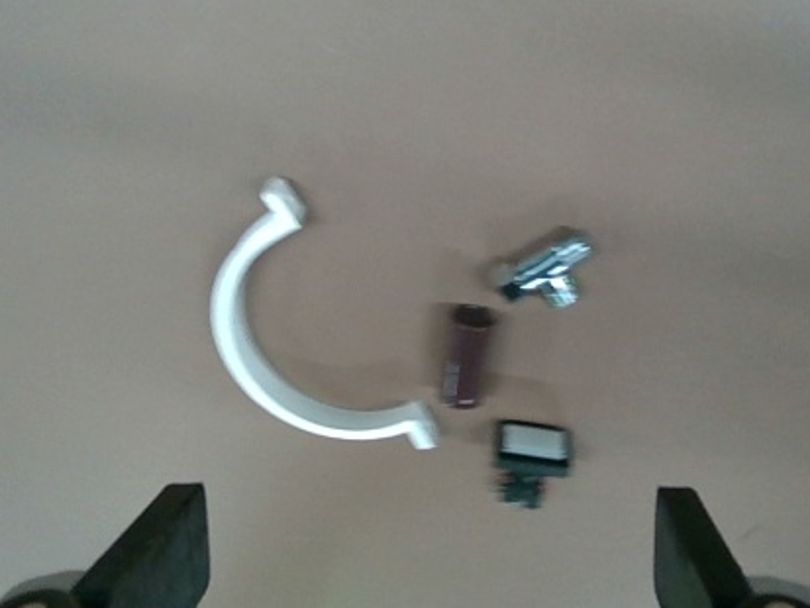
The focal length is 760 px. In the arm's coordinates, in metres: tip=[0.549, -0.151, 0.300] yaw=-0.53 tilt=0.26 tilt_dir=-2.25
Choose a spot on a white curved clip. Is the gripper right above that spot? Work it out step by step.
White curved clip: at (259, 350)
Where the gripper would land: (480, 170)
Offset right in the picture ≈ -0.150 m
Offset up in the picture ≈ -0.123 m
Picture right, in the arm's axes = (cos(yaw), sin(yaw)) = (cos(-0.53), sin(-0.53)) = (0.863, -0.506)
Picture up, in the arm's axes = (-sin(yaw), cos(yaw)) = (0.506, 0.863)
Move = offset right · picture right + offset up · picture up = -0.150 · (0.863, -0.506) + (-0.123) · (0.506, 0.863) = (-0.192, -0.030) m
Goal = tip + move = (0.549, -0.151) + (-0.192, -0.030) = (0.357, -0.181) m
Distance to move = √((-0.192)² + (-0.030)²) = 0.194 m
Lined up (within 0.02 m)? 0.194 ≥ 0.02, so no
